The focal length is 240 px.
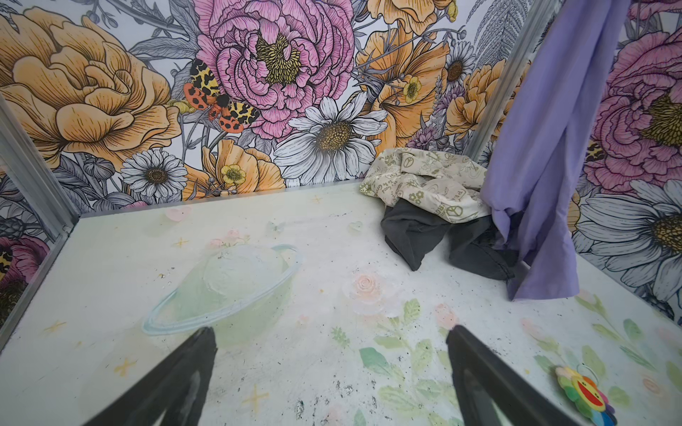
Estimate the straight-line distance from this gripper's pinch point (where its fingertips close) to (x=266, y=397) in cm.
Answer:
30.6

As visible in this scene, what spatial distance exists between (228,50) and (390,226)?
1.573 feet

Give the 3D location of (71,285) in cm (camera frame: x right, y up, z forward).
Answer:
(-44.1, -12.7, 40.5)

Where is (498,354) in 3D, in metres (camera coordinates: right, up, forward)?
(0.271, -0.228, 0.393)

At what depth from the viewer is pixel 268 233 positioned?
542mm

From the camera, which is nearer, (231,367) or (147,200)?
(231,367)

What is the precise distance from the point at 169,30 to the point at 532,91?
62.8cm

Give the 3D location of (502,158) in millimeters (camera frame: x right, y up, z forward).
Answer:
(306, 79, 431)

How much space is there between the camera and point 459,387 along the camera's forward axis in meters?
0.089

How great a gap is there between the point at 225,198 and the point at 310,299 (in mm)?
357

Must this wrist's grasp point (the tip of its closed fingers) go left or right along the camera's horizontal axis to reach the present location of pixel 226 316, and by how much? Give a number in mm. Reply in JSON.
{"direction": "left", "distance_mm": 173}

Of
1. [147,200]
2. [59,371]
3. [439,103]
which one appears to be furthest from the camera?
[439,103]

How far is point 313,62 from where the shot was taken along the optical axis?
1.798 feet

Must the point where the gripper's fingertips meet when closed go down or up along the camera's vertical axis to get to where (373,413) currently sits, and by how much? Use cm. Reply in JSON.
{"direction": "down", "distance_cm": 20.7}

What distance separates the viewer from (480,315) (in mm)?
441

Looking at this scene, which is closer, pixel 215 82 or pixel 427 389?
pixel 427 389

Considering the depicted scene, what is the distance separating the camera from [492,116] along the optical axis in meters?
0.820

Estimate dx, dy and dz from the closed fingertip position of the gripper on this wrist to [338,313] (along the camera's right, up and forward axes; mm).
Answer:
(10, -124, 322)

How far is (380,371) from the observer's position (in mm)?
356

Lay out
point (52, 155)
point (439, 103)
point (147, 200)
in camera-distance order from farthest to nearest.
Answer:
point (439, 103) > point (147, 200) > point (52, 155)

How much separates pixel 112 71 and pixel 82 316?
0.396 m

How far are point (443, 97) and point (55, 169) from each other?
969 millimetres

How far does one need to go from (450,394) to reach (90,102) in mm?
770

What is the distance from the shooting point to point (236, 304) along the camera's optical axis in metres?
0.410

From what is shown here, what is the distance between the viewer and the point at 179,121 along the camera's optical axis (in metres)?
0.521

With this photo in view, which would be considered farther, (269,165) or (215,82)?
(269,165)

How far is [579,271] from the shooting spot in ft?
1.818
